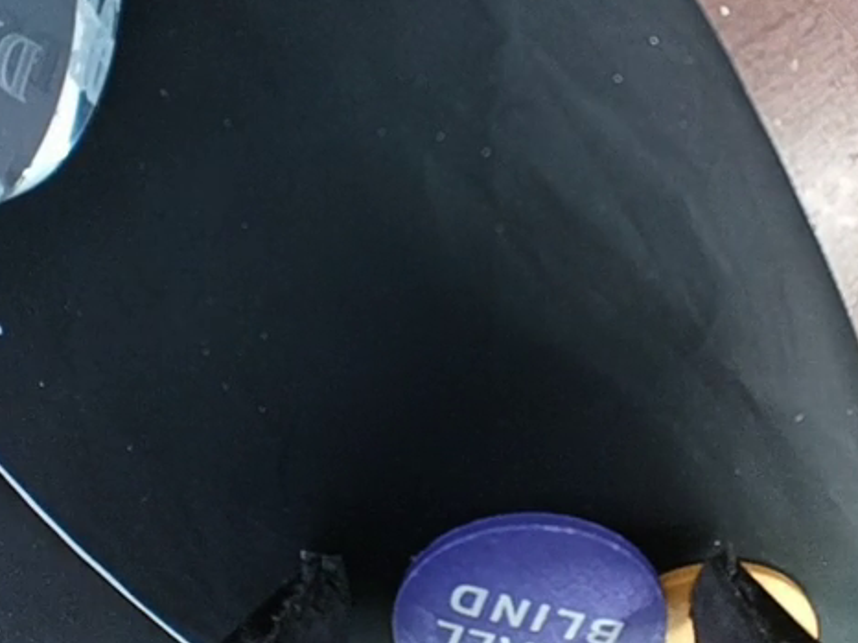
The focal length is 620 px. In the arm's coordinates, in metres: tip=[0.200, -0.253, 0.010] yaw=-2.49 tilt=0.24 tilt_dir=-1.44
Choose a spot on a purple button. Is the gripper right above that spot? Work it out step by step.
Purple button: pixel (521, 605)
Going straight down, the gripper lands at: (522, 590)
Offset right in the picture ≈ -0.001 m
Offset up in the picture ≈ 0.006 m, after correcting for the viewing angle (in raw pixels, the point is below the landing spot)
Picture right, in the arm's axes = (cos(yaw), sin(yaw)) = (cos(-2.49), sin(-2.49)) = (-0.795, -0.606)
Picture up, in the arm's axes = (-sin(yaw), cos(yaw)) = (0.606, -0.795)
Move = offset right * picture right + offset up * picture up = -0.001 * (-0.795, -0.606) + 0.006 * (0.606, -0.795) = (0.004, -0.004) m
Target = tip + move = (0.200, -0.253) + (0.004, -0.004) = (0.204, -0.257) m
Distance to move = sqrt(0.004^2 + (-0.004)^2) = 0.006 m
Lined up (within 0.02 m)? 0.006 < 0.02, so yes
